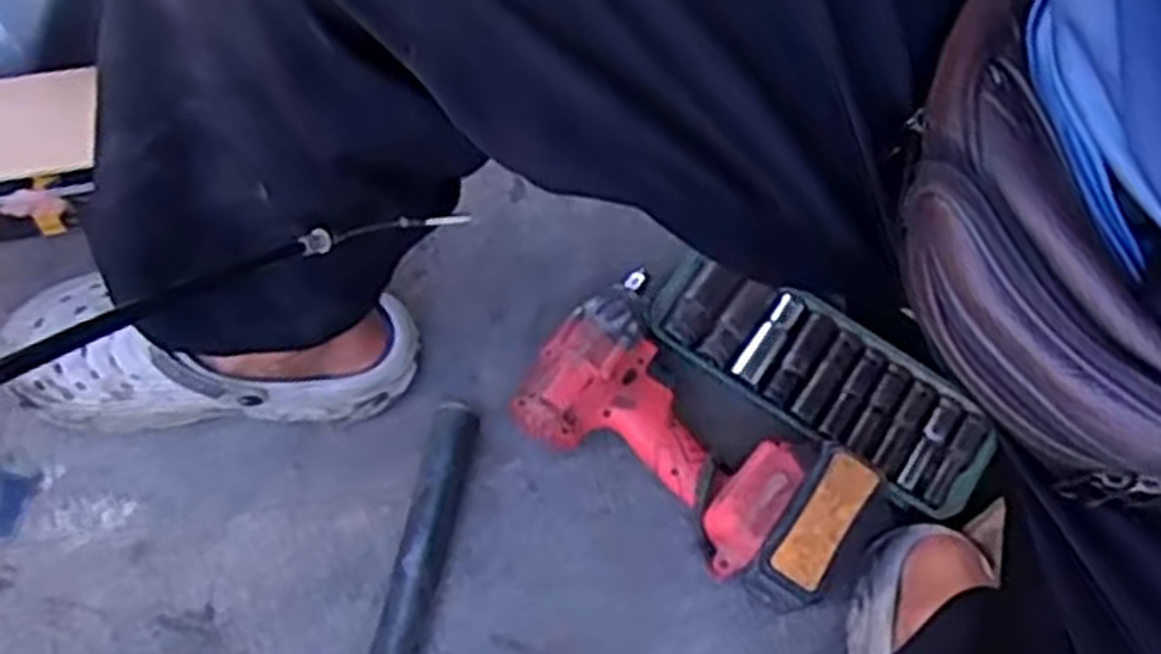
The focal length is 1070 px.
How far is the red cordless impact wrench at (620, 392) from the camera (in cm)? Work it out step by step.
Edge pixels: (547, 339), (836, 558)
Physical size across the line of sight ~ 26.0 cm
Apparent size = sqrt((836 - 547)**2 + (558 - 339)**2) = 363 px
Depth = focal length * physical size / apparent size = 1070 * 26.0 / 363 = 76.6 cm
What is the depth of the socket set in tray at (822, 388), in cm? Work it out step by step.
Edge pixels: (671, 270), (980, 482)
Physical size across the line of sight ~ 28.4 cm
Apparent size = sqrt((980 - 671)**2 + (482 - 270)**2) = 375 px
Depth = focal length * physical size / apparent size = 1070 * 28.4 / 375 = 81.0 cm
